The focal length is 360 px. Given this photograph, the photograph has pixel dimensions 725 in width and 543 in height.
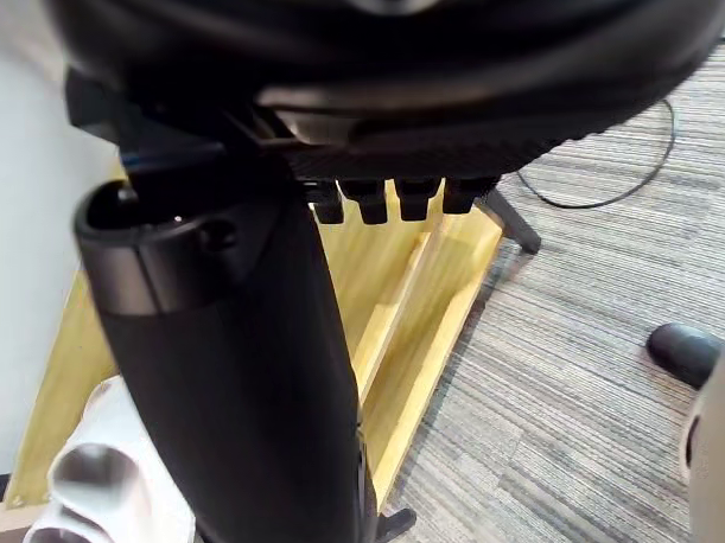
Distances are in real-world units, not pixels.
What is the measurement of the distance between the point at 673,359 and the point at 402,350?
1.178 ft

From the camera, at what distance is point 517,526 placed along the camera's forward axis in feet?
1.709

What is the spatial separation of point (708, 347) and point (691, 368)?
0.110 feet

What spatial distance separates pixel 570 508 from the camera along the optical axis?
19.20 inches

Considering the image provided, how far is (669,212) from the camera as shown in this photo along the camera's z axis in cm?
48.5

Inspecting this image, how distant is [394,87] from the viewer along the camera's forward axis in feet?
0.145

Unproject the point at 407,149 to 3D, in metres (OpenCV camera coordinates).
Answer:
(0.007, -0.019, 0.056)

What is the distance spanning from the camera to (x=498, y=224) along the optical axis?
1.665 feet

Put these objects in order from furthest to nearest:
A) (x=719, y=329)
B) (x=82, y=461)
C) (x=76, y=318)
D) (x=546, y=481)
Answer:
1. (x=546, y=481)
2. (x=719, y=329)
3. (x=76, y=318)
4. (x=82, y=461)

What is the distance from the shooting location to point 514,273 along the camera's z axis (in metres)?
0.598

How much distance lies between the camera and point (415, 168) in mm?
65

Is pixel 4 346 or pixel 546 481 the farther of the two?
pixel 546 481

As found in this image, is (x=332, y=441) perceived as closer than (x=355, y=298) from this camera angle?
Yes

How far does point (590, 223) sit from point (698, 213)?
0.423 feet

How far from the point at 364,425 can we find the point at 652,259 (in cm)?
49.5

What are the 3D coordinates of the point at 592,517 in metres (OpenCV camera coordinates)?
(0.317, 0.339, 0.470)

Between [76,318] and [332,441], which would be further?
[76,318]

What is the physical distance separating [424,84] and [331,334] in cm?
4.4

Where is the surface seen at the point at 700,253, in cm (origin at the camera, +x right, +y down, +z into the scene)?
(45.4, -2.5, 45.5)

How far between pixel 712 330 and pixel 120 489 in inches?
26.91

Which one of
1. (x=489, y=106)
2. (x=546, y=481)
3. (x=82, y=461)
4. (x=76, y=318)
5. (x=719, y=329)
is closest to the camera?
(x=489, y=106)

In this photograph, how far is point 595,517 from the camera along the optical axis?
0.468m

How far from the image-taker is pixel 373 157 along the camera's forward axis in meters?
0.058
